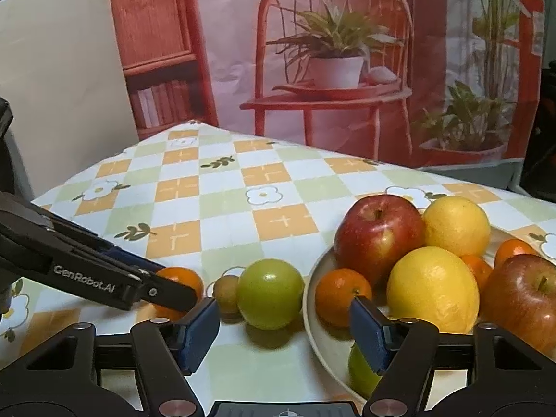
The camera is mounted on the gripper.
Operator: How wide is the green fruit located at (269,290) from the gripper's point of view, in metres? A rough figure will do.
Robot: 0.04 metres
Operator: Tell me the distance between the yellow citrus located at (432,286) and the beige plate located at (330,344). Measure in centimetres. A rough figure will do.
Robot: 7 centimetres
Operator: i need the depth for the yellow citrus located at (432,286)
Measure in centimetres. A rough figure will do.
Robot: 19 centimetres
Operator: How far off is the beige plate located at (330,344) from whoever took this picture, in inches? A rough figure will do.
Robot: 8 inches
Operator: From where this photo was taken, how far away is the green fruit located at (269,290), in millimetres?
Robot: 218 millimetres
